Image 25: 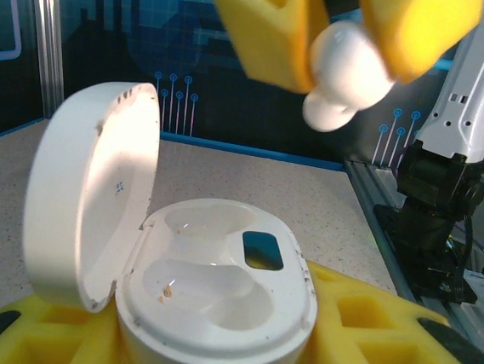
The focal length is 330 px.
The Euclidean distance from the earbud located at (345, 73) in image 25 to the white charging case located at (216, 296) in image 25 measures 51 mm.
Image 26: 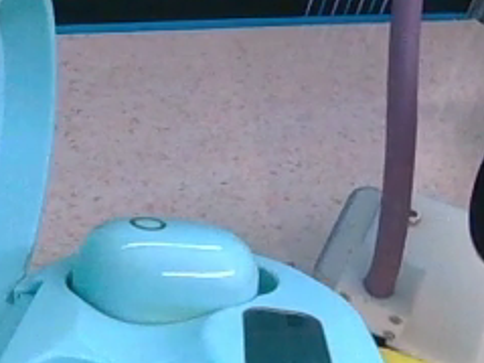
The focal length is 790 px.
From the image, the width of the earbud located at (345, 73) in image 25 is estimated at 18 mm.
